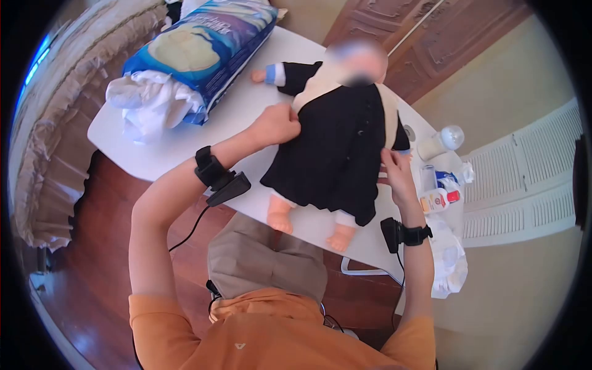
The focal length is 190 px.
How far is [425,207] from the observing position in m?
0.428

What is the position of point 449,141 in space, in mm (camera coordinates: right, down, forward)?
(429, -118, 401)

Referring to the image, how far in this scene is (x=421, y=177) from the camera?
0.478 meters

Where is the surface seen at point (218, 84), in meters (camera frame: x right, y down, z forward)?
(-0.135, -0.167, 0.272)

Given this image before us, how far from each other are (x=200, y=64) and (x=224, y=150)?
0.147 metres

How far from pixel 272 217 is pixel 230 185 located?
0.085 metres

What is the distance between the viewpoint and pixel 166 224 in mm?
201

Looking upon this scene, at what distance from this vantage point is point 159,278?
15.8cm

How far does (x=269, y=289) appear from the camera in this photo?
392 mm

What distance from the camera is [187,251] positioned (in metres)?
0.827

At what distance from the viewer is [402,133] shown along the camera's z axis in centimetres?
41.9

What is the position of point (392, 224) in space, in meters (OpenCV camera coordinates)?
(0.175, 0.077, 0.317)

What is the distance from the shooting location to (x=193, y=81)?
0.218 m

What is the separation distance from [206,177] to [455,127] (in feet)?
1.972

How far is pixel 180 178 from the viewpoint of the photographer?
21.7cm

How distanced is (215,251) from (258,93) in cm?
42.5

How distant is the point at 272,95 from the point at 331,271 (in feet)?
3.383

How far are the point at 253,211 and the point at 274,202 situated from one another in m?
0.047
